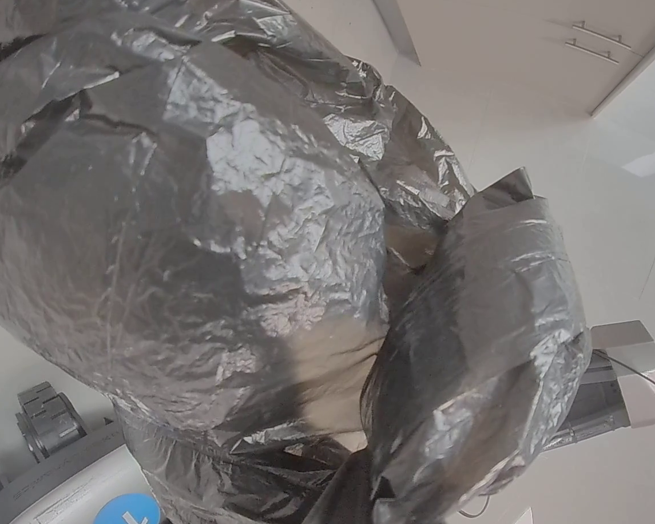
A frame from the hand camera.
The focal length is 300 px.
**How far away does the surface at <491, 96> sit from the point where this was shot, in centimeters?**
91.7 cm.

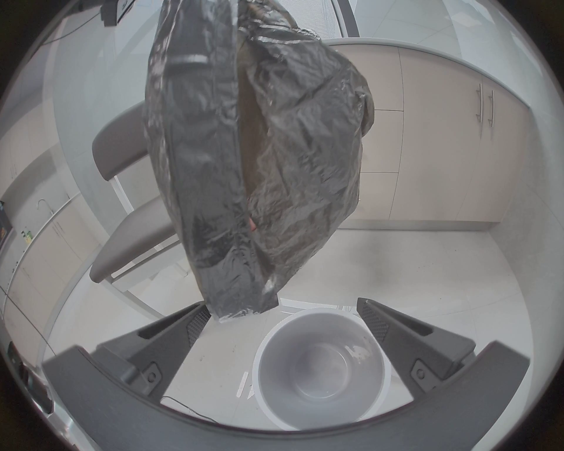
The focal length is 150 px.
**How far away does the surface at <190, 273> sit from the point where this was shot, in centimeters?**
72.5 cm.

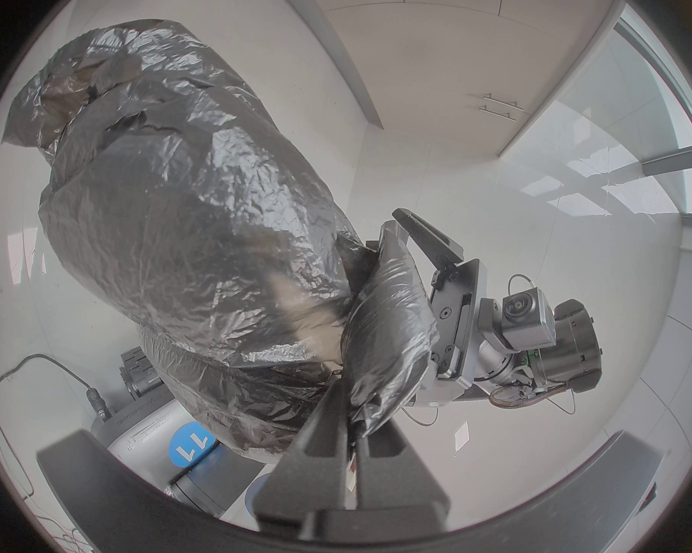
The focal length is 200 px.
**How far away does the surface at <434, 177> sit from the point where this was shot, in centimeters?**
92.5 cm.

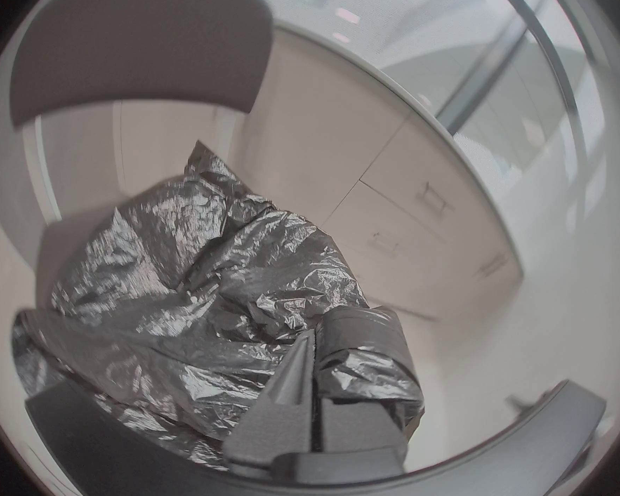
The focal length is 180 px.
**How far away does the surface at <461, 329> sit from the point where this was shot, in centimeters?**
95.8 cm.

